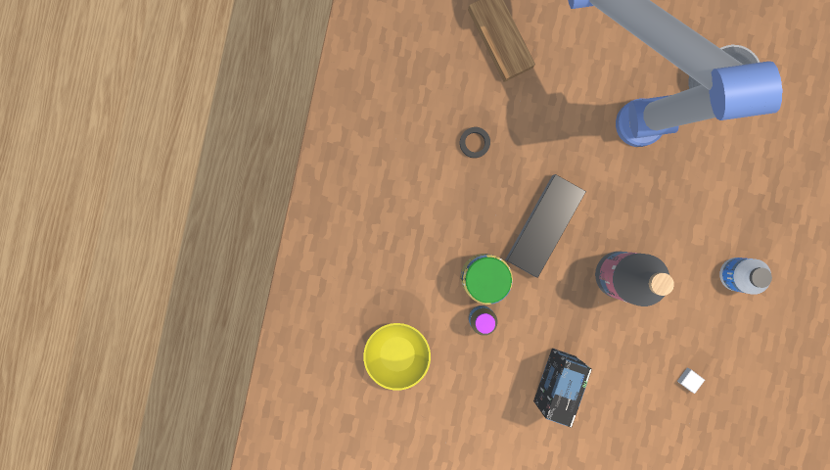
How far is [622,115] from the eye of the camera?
5.443ft

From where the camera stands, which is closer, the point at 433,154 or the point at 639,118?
the point at 639,118

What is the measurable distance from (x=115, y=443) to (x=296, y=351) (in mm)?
811

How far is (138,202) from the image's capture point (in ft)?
7.543

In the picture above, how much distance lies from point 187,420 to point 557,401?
105.6cm

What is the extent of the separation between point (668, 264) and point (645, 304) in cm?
21.7

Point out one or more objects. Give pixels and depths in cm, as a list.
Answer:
- block [545, 225]: 165.4 cm
- bottle [483, 320]: 159.6 cm

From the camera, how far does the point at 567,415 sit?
5.038ft

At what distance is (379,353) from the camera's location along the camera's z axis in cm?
168.9

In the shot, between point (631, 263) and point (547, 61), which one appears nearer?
point (631, 263)

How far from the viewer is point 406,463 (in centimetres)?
169.6

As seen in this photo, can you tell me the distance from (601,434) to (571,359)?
193mm

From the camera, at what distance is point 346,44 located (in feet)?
5.552

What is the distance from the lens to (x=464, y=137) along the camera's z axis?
5.492 ft

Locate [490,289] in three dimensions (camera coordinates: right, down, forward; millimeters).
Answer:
(114, 82, 1581)

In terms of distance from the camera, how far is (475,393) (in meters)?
1.695

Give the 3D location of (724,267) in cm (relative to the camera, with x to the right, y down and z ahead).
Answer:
(49.5, 5.2, 167.4)

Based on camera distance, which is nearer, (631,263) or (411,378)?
(631,263)
